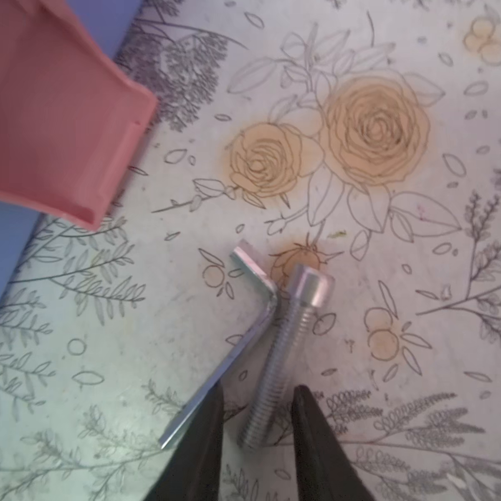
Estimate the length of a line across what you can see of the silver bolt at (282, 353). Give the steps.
Real size: about 6.2 cm
Edge pixels: (245, 447), (316, 270)
Apparent size = sqrt((316 - 245)^2 + (447 - 270)^2) = 191 px
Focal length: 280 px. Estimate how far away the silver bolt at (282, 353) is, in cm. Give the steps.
Depth = focal length * real size / apparent size = 280 * 6.2 / 191 = 9.1 cm
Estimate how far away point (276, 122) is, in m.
0.10
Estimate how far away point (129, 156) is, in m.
0.10
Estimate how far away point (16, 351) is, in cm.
10.3
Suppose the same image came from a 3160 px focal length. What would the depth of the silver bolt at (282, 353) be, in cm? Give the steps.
Depth = focal length * real size / apparent size = 3160 * 6.2 / 191 = 102.6 cm
